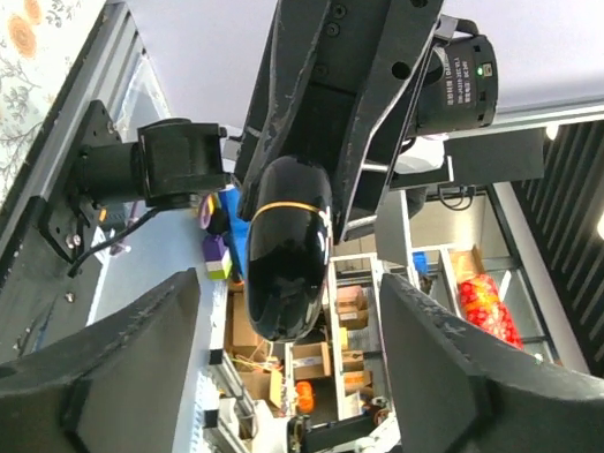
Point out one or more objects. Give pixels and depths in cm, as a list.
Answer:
- case (288, 240): 12.2 cm

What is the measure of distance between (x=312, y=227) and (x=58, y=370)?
0.068m

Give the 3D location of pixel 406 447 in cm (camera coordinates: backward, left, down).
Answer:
(-11.7, -2.4, 5.2)

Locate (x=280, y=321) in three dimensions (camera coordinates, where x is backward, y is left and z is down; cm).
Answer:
(-12.7, 0.6, 2.4)

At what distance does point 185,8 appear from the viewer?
70.2cm

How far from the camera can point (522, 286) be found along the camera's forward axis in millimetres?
4487

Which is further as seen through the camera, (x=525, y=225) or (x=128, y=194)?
(x=525, y=225)

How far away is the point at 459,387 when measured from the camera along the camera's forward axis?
0.081m

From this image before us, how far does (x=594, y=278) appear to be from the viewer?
3926 millimetres

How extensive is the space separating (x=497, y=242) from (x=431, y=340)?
16.149ft

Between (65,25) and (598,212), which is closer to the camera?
(65,25)

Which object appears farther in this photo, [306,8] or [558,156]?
[558,156]

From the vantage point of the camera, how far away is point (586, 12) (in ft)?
2.406

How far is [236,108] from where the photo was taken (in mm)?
840

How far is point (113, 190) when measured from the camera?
1.640 ft

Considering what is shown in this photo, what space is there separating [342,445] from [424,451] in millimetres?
1107

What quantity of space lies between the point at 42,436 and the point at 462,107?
27.8cm

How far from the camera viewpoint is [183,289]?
0.131 m
